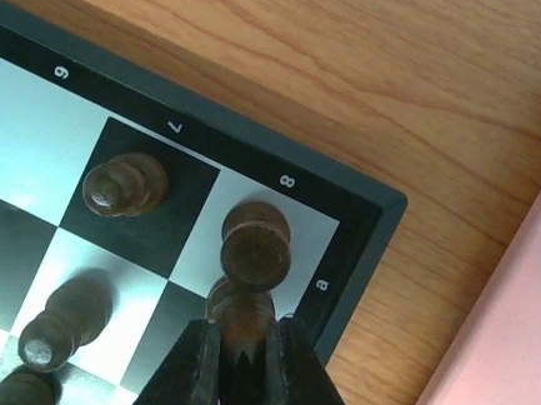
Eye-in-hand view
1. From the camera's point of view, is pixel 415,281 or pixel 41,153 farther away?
pixel 415,281
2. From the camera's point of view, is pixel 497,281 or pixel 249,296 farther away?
pixel 497,281
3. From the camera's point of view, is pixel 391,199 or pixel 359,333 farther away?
pixel 359,333
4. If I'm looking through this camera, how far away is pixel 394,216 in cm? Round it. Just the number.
13
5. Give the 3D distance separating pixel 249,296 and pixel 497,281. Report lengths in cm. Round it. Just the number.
7
